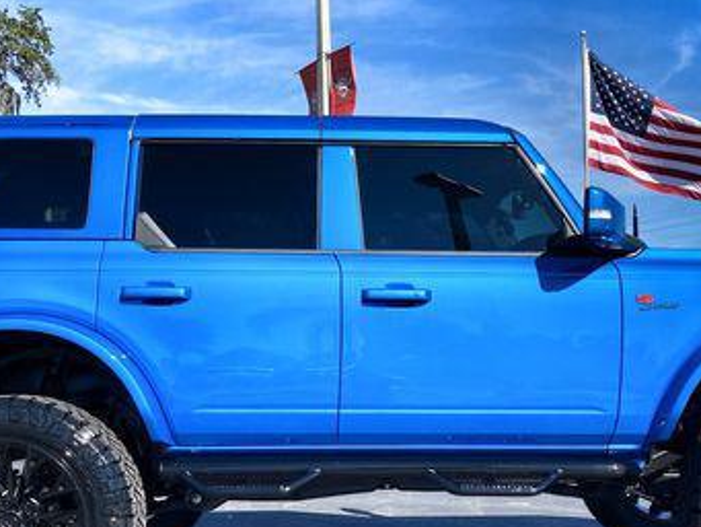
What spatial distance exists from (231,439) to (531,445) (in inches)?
49.8

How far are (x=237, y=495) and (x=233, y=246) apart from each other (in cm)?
105

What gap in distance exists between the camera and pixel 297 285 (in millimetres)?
3954

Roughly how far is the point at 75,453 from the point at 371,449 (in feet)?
3.94

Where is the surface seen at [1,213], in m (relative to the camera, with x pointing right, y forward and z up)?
(-1.49, 4.13, 0.21)

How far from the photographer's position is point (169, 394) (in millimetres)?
3899

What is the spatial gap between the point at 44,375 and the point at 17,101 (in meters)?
27.8

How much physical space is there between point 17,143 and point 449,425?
2232 millimetres

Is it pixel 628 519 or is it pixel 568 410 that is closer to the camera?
pixel 568 410

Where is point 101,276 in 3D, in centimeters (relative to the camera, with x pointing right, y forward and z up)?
(-103, 396, -6)

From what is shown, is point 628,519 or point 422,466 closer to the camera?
point 422,466

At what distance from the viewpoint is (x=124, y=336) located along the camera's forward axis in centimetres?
390

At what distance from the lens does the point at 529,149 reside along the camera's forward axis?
4292 millimetres

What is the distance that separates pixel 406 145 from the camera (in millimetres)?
4255

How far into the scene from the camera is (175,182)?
13.7ft

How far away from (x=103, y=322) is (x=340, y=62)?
28.0 ft

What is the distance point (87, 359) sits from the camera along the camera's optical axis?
4.02 meters

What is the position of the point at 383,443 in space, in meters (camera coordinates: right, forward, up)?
(0.14, 3.96, -0.76)

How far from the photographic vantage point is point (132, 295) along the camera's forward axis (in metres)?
3.92

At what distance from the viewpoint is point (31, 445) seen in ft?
12.5

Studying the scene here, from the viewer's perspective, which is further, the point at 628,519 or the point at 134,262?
the point at 628,519
